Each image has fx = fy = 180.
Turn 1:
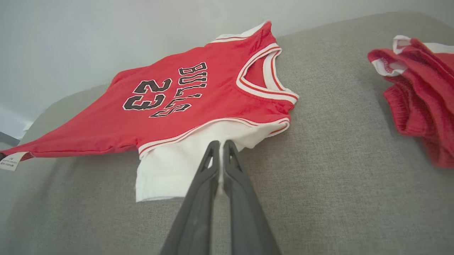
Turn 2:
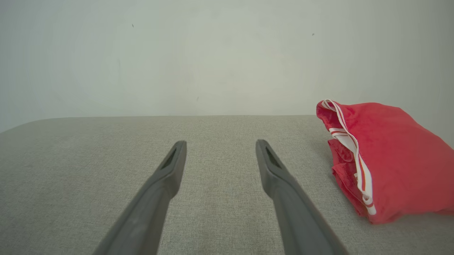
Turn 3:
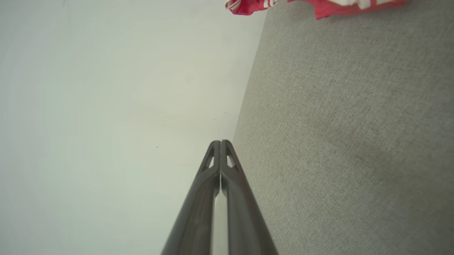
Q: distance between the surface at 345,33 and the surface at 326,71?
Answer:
0.038 metres
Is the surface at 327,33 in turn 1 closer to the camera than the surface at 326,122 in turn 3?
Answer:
No
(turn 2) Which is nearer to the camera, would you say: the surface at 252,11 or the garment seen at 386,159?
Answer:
The garment seen at 386,159
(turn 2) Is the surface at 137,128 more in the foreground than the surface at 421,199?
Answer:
No
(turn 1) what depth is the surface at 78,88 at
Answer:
0.688 metres
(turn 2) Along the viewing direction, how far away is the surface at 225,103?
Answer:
0.651 metres
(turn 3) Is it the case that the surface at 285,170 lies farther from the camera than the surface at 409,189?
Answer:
Yes
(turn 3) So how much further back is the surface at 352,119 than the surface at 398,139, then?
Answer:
0.035 metres
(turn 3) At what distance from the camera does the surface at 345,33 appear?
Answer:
0.170 metres
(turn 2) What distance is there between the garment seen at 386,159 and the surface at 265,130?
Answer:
0.214 metres
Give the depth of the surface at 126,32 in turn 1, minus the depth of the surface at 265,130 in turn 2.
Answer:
0.131 metres
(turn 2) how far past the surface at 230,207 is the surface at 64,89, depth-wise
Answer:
0.431 metres
